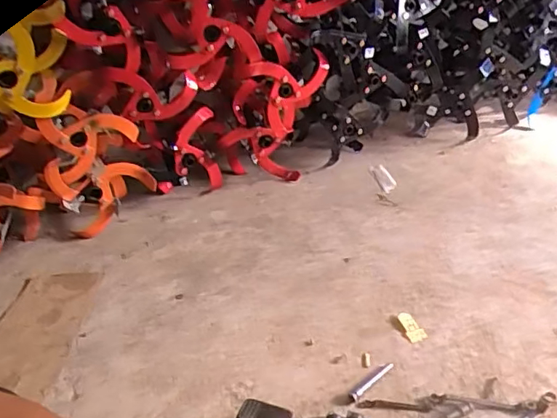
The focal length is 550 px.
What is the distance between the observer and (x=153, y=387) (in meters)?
1.231

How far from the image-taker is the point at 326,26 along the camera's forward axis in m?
1.773

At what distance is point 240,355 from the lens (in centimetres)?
127.3

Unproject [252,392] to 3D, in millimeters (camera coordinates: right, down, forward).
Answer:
(-56, 396, 1194)

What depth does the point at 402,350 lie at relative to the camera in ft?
4.056

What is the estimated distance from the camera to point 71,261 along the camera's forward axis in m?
1.641

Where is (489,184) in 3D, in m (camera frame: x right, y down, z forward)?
(0.640, -0.074, 1.677)

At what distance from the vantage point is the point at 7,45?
1452 mm

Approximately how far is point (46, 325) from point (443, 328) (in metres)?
0.990

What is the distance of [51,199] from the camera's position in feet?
5.999

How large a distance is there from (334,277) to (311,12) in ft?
2.790

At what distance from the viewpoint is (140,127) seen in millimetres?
1734

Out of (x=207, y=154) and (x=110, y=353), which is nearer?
(x=110, y=353)

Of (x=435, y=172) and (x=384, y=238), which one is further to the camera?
(x=435, y=172)

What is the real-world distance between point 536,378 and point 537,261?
36.3 cm

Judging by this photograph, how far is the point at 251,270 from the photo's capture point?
151.8 cm

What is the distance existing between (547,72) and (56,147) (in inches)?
62.56

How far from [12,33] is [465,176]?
136.7 cm

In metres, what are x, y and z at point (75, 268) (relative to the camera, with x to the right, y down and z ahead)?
(-0.593, 0.174, 1.615)

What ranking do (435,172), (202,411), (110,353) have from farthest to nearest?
(435,172), (110,353), (202,411)

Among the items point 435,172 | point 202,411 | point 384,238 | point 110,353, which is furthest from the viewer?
point 435,172

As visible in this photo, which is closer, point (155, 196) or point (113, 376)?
point (113, 376)

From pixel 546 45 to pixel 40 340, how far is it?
1772mm
